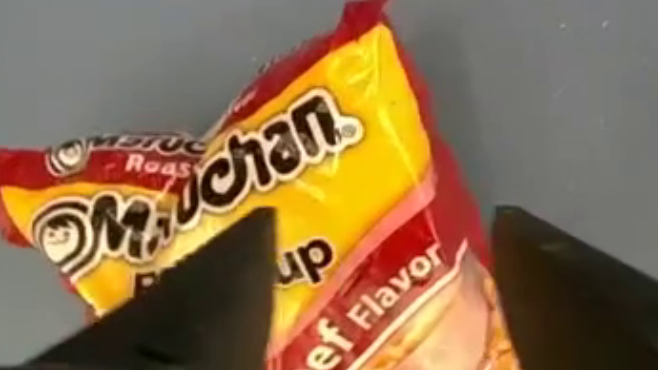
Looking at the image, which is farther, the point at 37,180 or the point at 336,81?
the point at 37,180

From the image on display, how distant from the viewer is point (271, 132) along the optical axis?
13.5cm

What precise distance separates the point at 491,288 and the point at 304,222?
4.4 centimetres

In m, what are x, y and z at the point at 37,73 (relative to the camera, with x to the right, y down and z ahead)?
(-0.102, -0.039, 0.218)

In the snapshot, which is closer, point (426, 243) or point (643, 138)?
point (426, 243)

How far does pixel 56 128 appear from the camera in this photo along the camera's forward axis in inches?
8.53

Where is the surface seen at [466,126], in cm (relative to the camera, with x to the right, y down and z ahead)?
(3.8, -1.6, 17.4)

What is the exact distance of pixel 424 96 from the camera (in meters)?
0.14

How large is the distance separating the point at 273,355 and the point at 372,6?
79 mm

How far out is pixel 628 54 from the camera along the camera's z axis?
15.9 centimetres

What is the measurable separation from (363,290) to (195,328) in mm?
69

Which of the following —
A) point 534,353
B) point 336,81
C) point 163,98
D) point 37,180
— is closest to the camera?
point 534,353

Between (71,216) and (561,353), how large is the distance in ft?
0.37

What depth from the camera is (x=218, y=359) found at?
0.237ft

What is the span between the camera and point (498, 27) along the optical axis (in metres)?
0.17

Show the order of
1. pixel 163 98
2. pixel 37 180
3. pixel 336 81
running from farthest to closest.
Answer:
pixel 163 98, pixel 37 180, pixel 336 81

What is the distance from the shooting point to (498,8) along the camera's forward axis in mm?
169

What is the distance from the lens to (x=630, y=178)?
16.2cm

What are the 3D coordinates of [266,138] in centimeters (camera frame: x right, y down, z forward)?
(-1.4, -1.0, 13.6)

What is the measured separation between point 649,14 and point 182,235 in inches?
5.08

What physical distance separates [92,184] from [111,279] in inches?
0.92

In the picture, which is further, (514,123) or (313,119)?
(514,123)

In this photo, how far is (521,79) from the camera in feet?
0.55
